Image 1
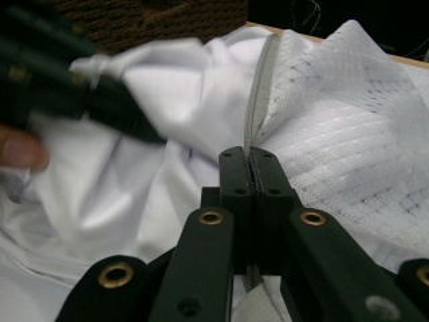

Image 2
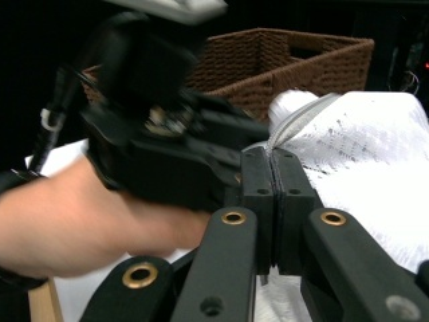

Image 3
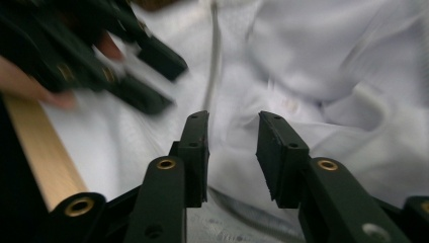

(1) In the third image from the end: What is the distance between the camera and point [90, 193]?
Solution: About 15.1 cm.
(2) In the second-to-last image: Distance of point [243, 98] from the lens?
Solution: About 33.0 cm.
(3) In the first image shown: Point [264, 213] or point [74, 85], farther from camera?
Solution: Point [74, 85].
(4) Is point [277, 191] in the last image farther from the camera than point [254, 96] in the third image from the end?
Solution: No.
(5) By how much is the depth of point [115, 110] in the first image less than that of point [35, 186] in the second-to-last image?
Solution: 2.3 cm.
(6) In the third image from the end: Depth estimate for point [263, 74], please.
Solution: About 15.2 cm.
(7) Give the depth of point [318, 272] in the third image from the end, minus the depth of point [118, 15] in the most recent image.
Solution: -10.1 cm.
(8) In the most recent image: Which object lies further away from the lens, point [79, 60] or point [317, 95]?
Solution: Point [317, 95].
